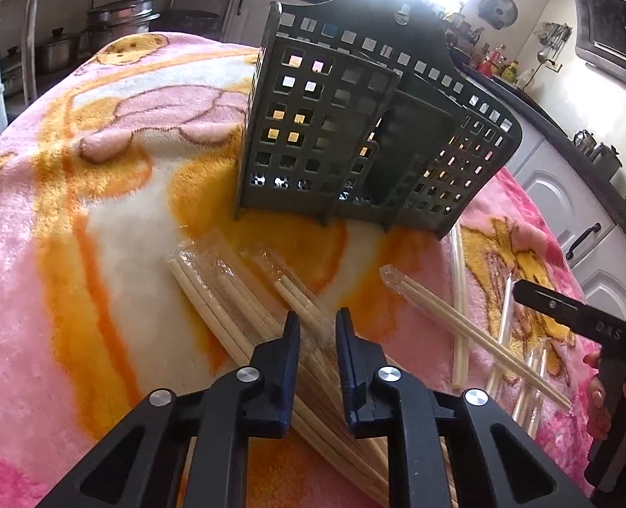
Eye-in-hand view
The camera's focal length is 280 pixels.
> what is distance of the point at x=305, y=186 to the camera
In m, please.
about 0.17 metres
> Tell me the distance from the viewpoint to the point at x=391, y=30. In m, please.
about 0.14 metres
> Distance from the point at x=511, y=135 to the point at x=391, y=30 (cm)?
about 11 centimetres
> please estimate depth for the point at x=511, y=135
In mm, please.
about 150 millimetres
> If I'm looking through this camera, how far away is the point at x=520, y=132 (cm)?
about 15 centimetres
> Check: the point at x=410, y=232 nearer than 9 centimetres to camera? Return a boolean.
false
